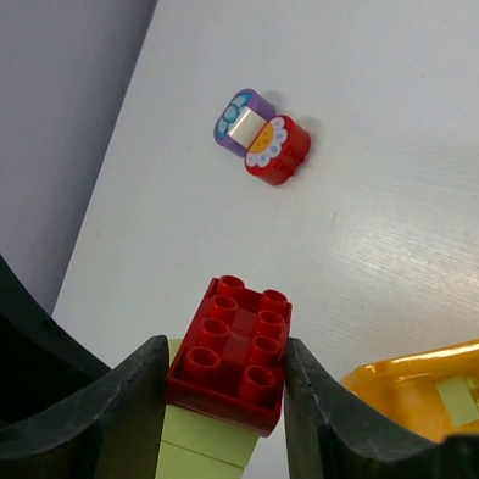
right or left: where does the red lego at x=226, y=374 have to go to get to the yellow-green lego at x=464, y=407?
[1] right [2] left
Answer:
1
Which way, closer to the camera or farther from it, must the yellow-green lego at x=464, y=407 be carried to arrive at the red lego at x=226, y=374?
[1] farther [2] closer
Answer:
2
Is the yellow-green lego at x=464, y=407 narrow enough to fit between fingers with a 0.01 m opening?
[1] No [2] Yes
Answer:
1
